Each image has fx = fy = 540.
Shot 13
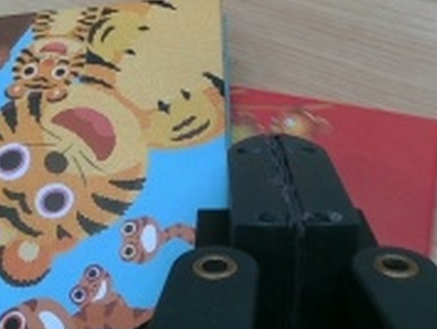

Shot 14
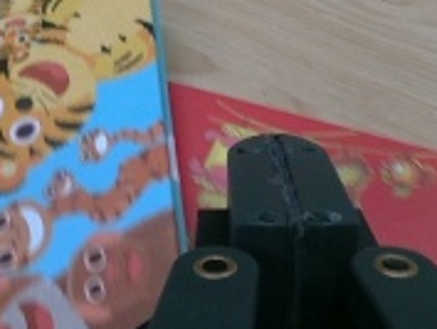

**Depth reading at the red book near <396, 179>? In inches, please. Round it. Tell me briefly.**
Approximately 5 inches.

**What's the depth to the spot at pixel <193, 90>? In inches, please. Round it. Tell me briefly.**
Estimated at 6 inches.

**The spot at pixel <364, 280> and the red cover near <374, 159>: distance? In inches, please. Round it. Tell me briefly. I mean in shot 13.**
It's about 2 inches.

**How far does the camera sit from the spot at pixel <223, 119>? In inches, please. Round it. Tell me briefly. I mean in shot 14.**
It's 6 inches away.

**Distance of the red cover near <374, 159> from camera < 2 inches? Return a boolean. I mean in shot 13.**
False

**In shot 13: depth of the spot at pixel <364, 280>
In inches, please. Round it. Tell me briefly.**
3 inches or so.

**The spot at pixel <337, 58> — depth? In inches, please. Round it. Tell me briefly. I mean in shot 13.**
That's 6 inches.

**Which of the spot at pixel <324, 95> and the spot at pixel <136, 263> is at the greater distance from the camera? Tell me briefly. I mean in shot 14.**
The spot at pixel <324, 95> is farther.

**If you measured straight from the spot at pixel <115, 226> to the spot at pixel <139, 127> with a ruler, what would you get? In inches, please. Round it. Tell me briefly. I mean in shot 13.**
1 inch

